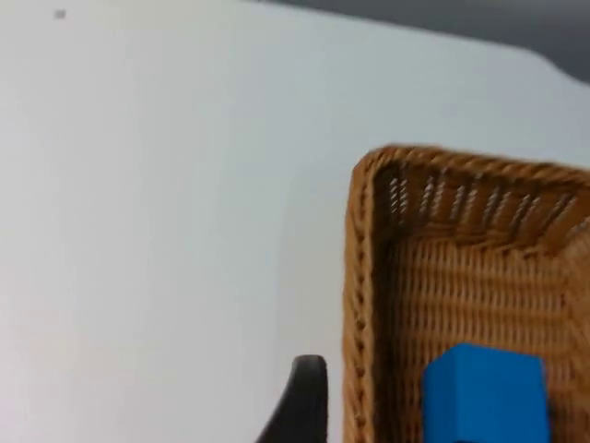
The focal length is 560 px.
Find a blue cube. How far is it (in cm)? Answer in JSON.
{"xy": [484, 395], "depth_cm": 32.1}
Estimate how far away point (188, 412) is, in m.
0.35
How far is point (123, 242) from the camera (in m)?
0.41
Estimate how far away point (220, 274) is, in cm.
40.6
